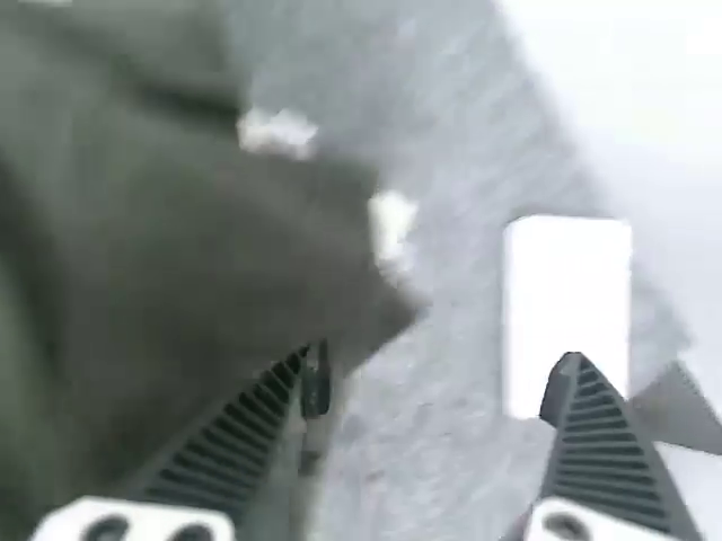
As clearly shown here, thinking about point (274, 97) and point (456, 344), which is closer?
point (274, 97)

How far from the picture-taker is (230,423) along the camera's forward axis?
9.6 centimetres

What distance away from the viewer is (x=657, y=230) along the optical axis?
25.4 cm

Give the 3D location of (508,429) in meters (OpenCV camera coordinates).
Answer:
(0.061, 0.072, 0.231)

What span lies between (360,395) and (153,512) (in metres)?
0.139

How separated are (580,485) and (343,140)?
0.150 meters

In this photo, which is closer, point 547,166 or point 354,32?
point 354,32

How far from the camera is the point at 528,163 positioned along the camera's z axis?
221mm

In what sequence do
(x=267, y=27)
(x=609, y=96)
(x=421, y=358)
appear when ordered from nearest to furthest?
(x=267, y=27) → (x=421, y=358) → (x=609, y=96)

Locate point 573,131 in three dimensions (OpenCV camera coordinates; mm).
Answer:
(91, -64, 232)

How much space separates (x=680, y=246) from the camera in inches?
10.24

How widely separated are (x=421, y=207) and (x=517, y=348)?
0.074 metres

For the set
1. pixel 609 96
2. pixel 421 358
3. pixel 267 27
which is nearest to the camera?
pixel 267 27

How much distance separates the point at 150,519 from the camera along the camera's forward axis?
0.071 m

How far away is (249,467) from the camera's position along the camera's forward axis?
0.087 m

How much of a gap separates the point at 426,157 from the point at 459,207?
0.025 metres

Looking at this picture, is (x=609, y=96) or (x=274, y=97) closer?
(x=274, y=97)

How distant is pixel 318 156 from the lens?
0.195m

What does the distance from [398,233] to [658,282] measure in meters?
0.142

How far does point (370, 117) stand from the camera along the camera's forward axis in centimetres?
19.9

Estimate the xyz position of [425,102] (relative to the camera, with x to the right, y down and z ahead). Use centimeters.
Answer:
(2.2, -6.8, 20.5)

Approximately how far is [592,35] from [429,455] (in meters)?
0.205

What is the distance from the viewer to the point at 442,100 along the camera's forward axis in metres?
0.207
